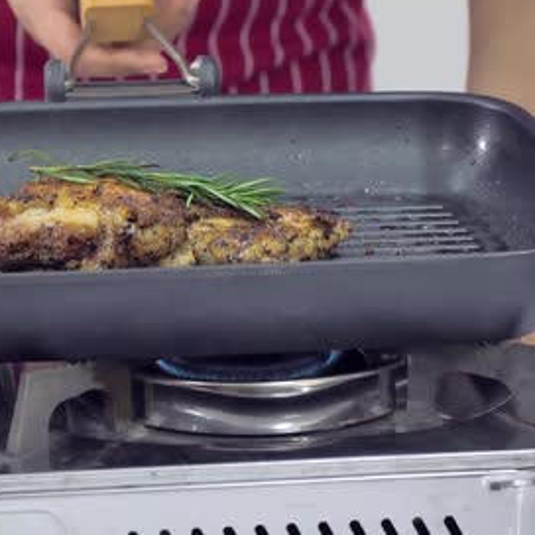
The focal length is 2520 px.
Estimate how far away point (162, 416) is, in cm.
93.0
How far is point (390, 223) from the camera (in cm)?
102.0
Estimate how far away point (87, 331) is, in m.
0.891
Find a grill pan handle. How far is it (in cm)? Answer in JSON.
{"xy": [124, 26], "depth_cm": 111.0}
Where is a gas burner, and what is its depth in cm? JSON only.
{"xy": [272, 394], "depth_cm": 92.5}
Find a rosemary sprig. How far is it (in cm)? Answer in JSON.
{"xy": [166, 181], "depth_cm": 101.7}
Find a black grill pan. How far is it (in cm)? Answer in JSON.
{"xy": [364, 160], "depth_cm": 106.8}
